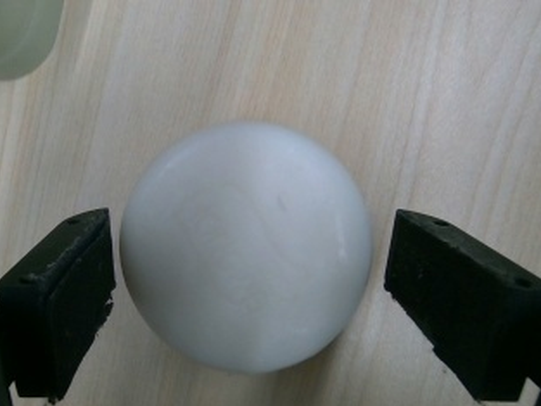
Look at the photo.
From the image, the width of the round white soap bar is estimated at 0.060 meters.
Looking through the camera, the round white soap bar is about 0.091 meters away.
